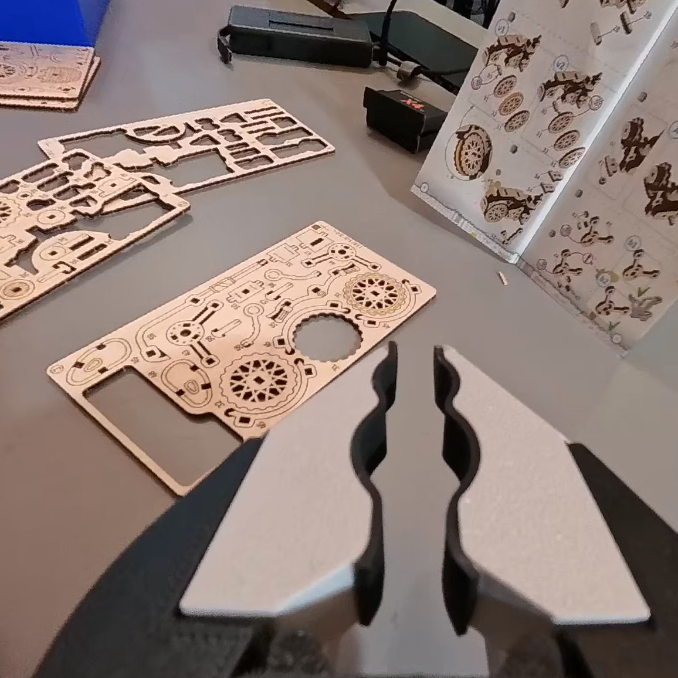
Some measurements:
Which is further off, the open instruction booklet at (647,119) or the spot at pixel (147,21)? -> The more distant is the spot at pixel (147,21).
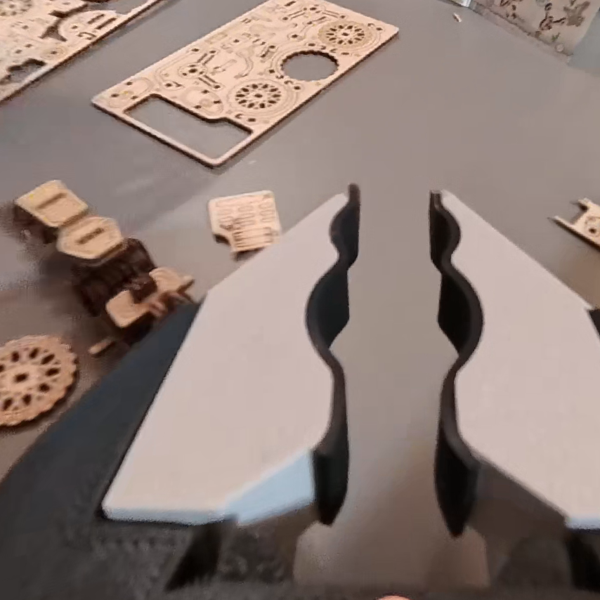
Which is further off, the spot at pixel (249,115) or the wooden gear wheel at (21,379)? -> The more distant is the spot at pixel (249,115).
